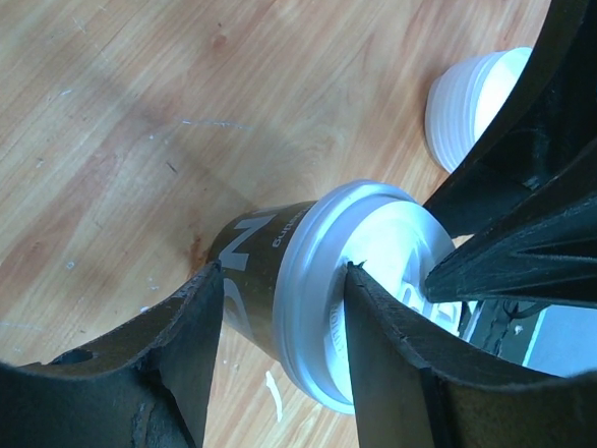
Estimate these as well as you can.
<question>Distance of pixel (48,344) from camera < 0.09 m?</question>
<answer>no</answer>
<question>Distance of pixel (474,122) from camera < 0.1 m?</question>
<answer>no</answer>
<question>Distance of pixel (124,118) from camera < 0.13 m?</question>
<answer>no</answer>
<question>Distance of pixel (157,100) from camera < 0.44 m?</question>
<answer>yes</answer>
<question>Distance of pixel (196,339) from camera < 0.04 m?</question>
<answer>no</answer>
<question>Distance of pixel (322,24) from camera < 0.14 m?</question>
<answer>no</answer>
